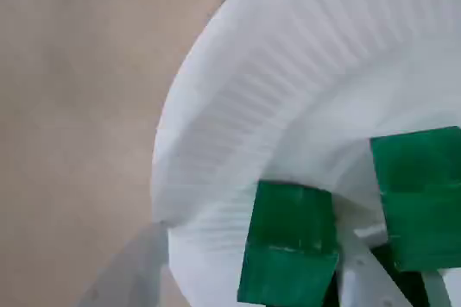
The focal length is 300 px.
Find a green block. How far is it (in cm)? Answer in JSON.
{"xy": [440, 188], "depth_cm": 5.4}
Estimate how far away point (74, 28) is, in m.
0.076
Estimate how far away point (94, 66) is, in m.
0.080
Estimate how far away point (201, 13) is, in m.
0.069
